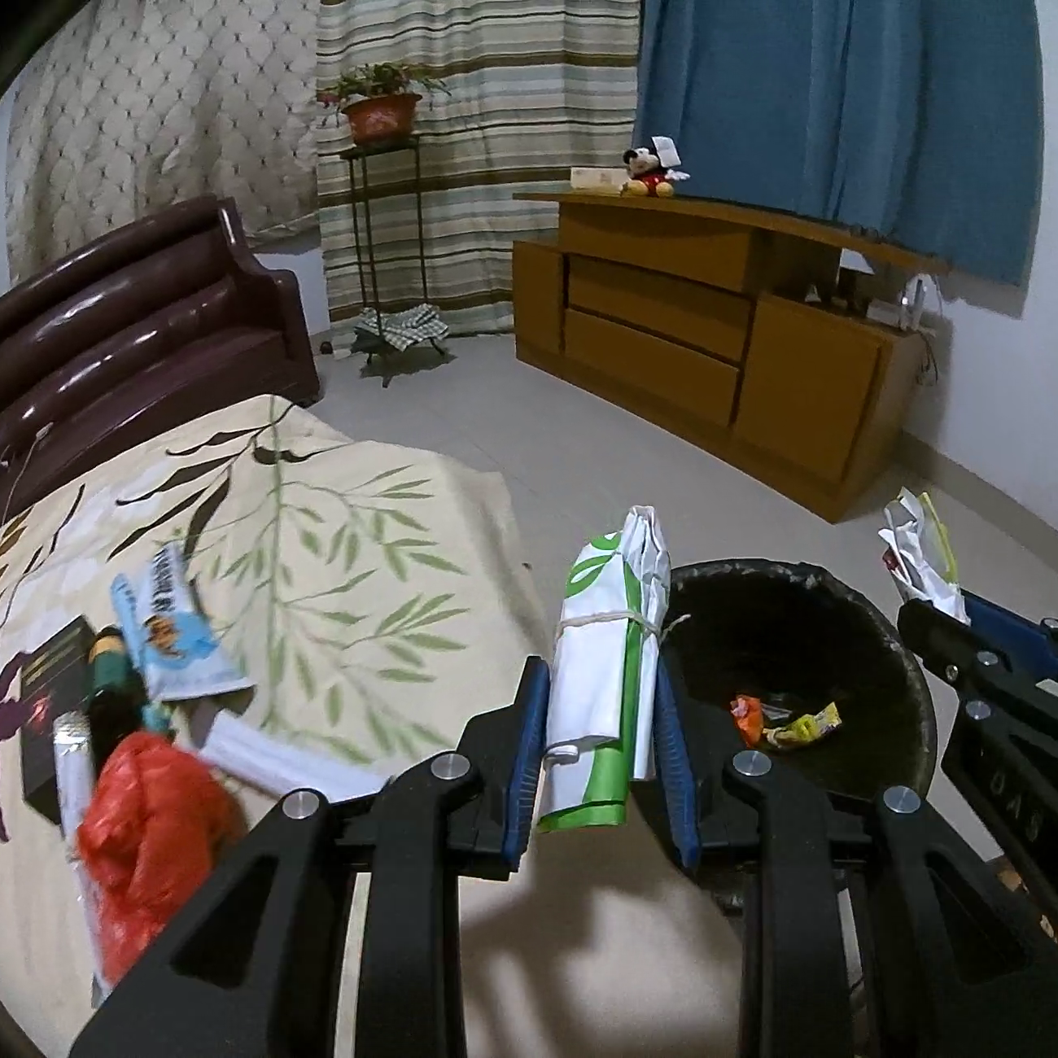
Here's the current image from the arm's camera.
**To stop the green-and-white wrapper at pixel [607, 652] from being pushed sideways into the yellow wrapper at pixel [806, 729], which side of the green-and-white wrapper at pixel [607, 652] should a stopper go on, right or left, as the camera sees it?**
right

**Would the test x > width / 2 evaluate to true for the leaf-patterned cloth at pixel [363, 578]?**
no

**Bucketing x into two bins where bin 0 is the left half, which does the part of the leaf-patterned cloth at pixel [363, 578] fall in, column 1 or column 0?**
column 0

